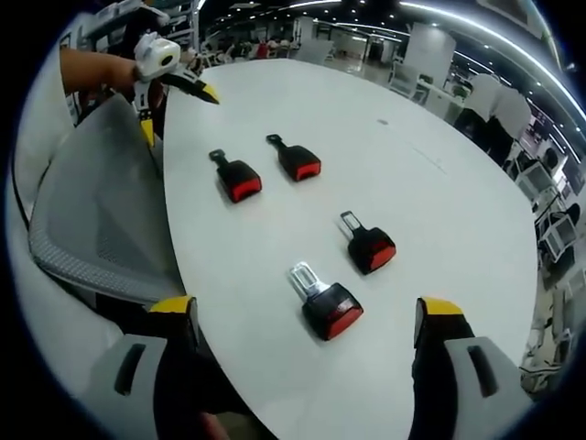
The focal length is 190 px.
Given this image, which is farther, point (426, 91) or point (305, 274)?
point (426, 91)

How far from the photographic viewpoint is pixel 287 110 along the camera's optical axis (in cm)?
50.3

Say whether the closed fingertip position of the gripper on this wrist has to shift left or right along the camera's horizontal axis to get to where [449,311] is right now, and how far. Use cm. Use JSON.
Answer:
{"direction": "right", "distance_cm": 7.6}

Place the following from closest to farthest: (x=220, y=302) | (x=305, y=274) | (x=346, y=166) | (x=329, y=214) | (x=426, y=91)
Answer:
(x=220, y=302) < (x=305, y=274) < (x=329, y=214) < (x=346, y=166) < (x=426, y=91)

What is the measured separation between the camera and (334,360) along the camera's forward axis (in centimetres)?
16.2

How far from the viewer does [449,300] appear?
0.208 meters

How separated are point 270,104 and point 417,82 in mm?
2501

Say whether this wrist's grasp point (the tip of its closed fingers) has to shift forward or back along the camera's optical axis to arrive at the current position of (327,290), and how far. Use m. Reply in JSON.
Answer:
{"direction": "forward", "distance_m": 0.063}

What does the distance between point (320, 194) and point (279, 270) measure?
144 millimetres

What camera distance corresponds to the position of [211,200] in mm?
280

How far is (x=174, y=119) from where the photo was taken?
46.3 centimetres

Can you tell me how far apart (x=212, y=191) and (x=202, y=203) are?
0.029 meters

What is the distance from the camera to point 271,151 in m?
0.372

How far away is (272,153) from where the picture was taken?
1.212 ft

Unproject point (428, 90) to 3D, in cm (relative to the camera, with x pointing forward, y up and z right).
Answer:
(163.8, 167.1, 166.9)

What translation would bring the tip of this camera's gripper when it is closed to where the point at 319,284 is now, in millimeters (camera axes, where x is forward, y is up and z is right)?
(91, -12, 20)

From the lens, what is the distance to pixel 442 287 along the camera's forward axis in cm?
22.1

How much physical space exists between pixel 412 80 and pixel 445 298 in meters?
2.840

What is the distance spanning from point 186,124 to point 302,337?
57.7 cm

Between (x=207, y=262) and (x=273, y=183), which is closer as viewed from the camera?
(x=207, y=262)

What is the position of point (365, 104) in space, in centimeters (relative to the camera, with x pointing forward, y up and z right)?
(63.7, 46.2, 26.6)

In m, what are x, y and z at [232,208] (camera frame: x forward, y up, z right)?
(0.274, 0.018, -0.097)

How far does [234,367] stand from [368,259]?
0.627 ft

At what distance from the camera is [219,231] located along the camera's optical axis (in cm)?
24.7

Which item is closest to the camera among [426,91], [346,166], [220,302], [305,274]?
[220,302]

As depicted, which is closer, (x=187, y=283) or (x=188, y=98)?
(x=187, y=283)

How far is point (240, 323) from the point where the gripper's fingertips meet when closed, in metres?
0.096
